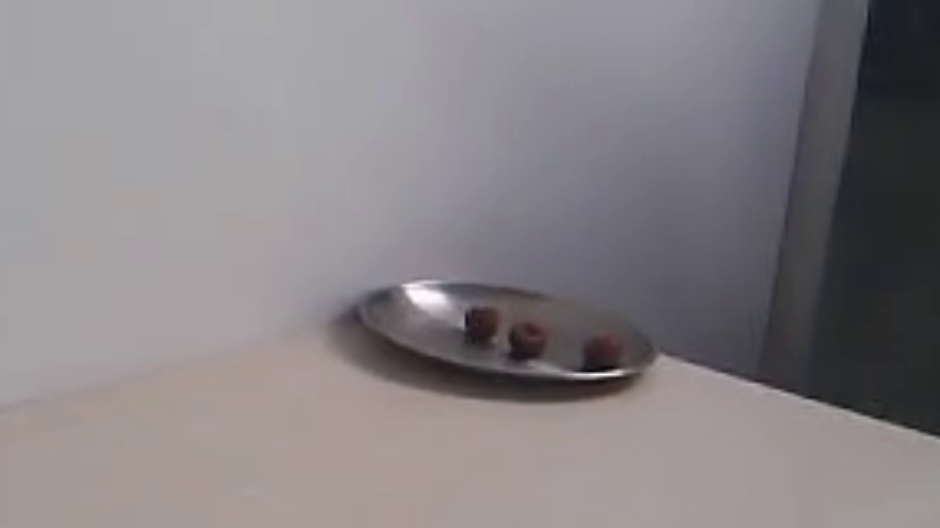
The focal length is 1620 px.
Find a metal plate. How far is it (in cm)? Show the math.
Position in the image: (413, 311)
Opposite edges: (359, 300), (652, 366)
Apparent size = √((652 - 359)² + (366 - 300)²) = 300 px
True size ≈ 20.4 cm
Depth = focal length · true size / apparent size = 1620 · 20.4 / 300 = 110.2 cm
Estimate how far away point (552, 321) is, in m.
1.119
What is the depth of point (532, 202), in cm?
124.6
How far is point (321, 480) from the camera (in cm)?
83.5
